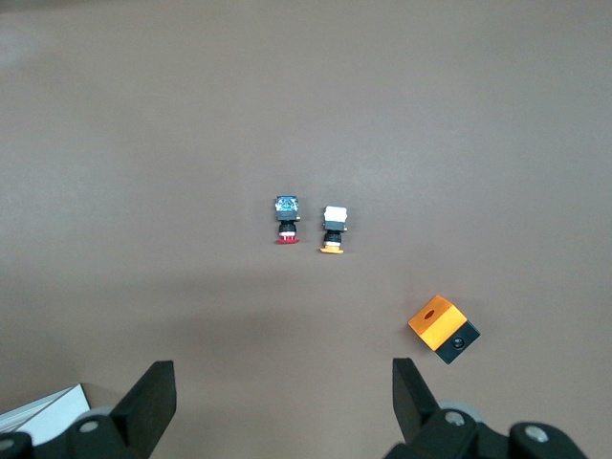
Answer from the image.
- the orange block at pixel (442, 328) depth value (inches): 22.2
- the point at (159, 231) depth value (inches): 25.2
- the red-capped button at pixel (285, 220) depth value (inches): 24.2
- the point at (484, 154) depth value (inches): 24.7
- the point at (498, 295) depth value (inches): 25.1
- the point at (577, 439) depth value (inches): 25.4
